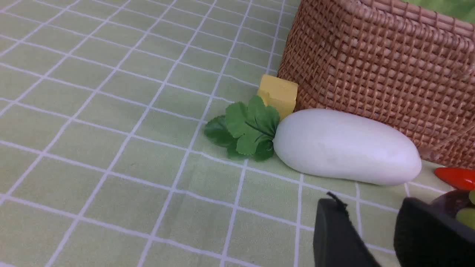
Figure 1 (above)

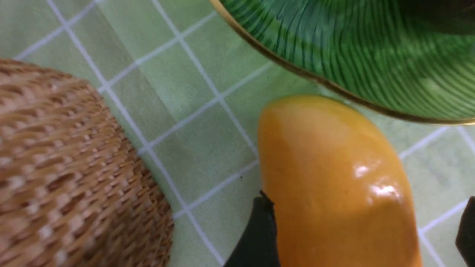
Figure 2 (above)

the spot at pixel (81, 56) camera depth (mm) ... 185
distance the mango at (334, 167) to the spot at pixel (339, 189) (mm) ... 8
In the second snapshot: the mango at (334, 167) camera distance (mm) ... 126
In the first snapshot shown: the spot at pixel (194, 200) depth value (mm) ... 231
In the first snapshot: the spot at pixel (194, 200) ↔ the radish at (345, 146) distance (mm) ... 114
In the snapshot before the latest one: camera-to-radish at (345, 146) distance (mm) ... 244
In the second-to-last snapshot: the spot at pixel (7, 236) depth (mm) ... 188
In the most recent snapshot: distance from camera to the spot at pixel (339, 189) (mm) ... 124
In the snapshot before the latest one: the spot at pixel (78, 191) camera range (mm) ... 218
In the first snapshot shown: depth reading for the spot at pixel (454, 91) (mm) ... 266
